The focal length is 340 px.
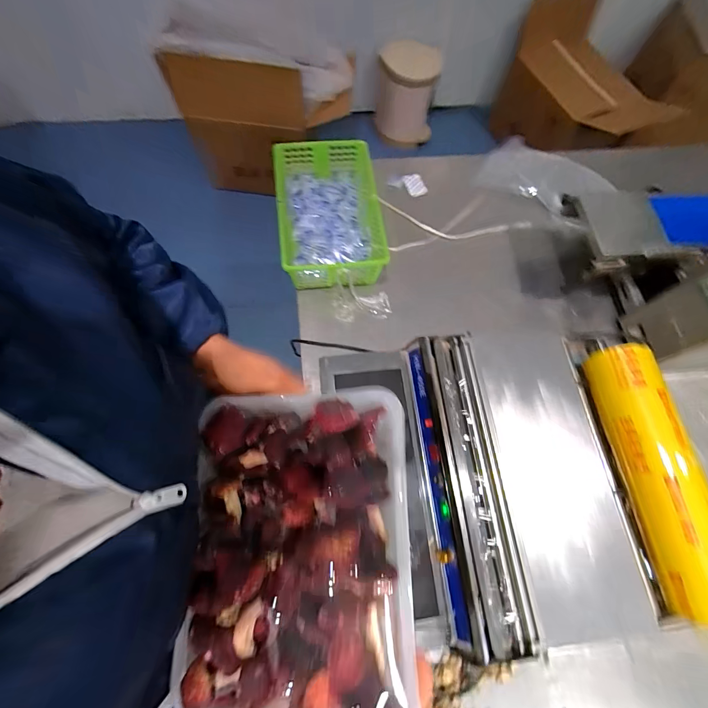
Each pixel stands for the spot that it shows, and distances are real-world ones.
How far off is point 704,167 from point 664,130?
0.657m

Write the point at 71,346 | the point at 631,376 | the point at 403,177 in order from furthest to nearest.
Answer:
the point at 403,177 > the point at 631,376 > the point at 71,346

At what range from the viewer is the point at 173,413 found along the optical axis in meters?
0.263

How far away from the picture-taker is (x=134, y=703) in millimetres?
211

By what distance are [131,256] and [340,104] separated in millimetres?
1168

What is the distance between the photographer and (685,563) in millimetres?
480

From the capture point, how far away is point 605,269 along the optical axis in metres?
0.669

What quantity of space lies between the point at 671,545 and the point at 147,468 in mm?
690

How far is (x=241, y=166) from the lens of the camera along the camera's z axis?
1.398m

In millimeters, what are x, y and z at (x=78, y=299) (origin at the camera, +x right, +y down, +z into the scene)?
(-179, -36, 219)

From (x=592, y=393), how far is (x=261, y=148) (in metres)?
1.407

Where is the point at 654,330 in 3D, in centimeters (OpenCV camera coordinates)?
(58.6, -4.6, 65.7)

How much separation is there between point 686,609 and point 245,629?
23.89 inches

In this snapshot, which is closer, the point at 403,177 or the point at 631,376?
the point at 631,376

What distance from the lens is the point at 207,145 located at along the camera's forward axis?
1434 millimetres

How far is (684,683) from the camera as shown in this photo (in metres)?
0.531

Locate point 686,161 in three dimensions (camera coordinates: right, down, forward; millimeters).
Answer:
(878, -508, 892)

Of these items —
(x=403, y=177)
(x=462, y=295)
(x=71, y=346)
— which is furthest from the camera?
(x=403, y=177)

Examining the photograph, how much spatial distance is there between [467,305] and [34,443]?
73.1cm

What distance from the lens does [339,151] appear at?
2.530 ft

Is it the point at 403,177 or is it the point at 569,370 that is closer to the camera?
the point at 569,370

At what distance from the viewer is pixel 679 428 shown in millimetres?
529

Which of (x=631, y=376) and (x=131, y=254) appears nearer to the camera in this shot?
(x=131, y=254)
